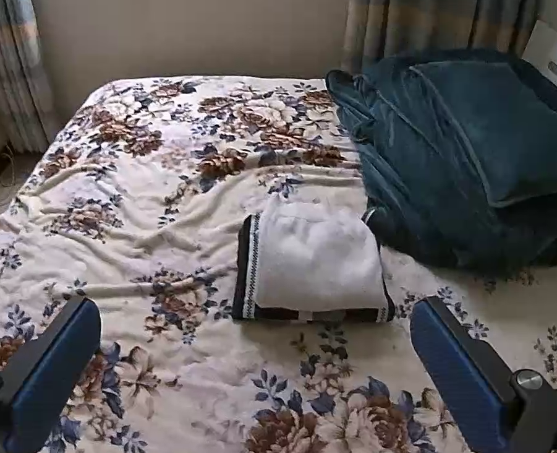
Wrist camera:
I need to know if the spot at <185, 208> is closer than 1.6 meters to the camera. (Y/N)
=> Y
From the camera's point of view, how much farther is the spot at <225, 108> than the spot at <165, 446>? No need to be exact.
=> ~0.62 meters
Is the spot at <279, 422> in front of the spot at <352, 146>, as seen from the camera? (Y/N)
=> Y
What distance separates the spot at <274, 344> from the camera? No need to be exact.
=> ~0.54 meters
